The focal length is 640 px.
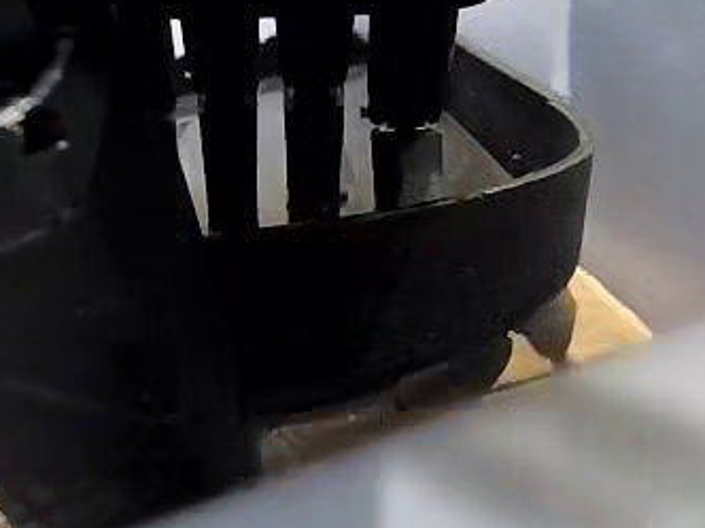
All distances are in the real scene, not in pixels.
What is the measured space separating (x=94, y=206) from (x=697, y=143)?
0.322 ft

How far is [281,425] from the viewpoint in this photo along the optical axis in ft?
0.317

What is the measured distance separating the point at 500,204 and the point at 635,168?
0.160 ft

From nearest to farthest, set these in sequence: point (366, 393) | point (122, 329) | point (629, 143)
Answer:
point (122, 329) < point (366, 393) < point (629, 143)

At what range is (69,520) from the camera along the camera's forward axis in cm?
7.7

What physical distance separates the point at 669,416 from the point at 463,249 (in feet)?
0.111

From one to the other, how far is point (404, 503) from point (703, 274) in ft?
0.260

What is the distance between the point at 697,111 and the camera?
11.1 cm

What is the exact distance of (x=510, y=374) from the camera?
0.370 ft

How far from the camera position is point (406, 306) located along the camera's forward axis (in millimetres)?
95

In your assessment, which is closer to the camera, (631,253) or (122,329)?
(122,329)

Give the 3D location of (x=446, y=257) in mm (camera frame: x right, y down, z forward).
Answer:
(13, -1, 94)

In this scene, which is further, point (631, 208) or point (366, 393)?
point (631, 208)

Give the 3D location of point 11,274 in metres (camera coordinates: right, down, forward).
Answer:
(-0.033, 0.001, 0.057)

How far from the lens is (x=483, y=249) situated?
3.77 inches

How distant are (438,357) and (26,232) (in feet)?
0.214

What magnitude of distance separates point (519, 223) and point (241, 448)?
0.162 feet

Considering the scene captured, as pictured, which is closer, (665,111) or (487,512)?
(487,512)

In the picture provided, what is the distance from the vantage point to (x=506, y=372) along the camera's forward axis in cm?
11.5

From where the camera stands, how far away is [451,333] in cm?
10.1

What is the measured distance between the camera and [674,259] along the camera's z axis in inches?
4.97

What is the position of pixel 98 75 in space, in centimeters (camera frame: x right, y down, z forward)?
(-2.4, -1.8, 5.6)

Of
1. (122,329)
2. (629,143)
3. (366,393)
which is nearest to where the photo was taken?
(122,329)
